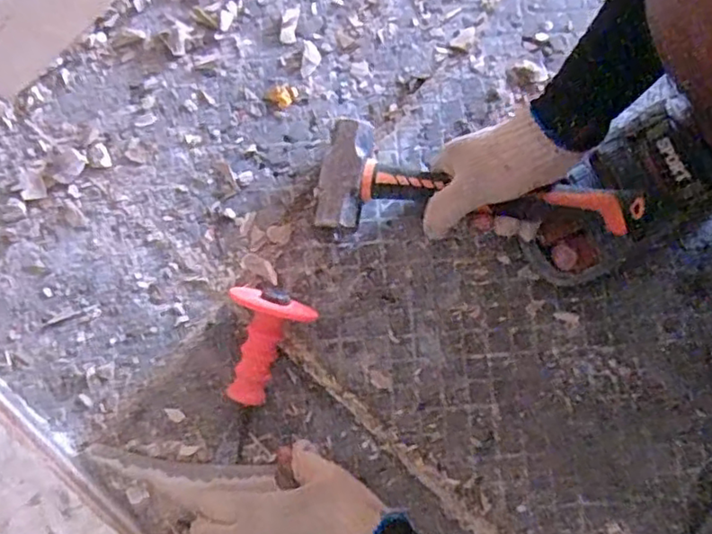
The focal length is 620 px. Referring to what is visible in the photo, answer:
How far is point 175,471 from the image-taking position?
1.805ft

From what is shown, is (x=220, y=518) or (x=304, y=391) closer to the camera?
(x=220, y=518)

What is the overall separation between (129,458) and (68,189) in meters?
0.262

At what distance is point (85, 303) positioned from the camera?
58.8cm

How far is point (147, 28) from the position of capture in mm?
630

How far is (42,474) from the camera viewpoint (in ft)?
1.690

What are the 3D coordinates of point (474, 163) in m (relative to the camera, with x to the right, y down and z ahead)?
(0.099, -0.087, 0.520)

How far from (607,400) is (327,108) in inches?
15.11

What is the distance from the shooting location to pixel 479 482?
0.555 m

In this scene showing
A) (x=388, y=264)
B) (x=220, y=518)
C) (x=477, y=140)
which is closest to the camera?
(x=220, y=518)

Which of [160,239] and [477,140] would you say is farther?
[160,239]

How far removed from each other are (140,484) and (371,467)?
0.672ft

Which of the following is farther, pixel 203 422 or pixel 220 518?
pixel 203 422

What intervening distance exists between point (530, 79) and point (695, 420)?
35.6 centimetres

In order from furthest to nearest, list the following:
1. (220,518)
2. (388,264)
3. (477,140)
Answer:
1. (388,264)
2. (477,140)
3. (220,518)

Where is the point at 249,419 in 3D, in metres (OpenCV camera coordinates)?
(-0.097, 0.139, 0.564)

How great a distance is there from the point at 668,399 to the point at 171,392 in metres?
0.455

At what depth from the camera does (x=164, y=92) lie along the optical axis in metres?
0.618

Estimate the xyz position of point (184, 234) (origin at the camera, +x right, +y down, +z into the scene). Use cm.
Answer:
(-16.5, -3.2, 59.6)

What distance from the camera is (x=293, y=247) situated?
1.944 ft

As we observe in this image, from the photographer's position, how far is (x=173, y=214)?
59.9 centimetres

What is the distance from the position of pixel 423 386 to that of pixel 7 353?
1.277ft

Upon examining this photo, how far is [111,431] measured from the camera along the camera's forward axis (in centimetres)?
56.6
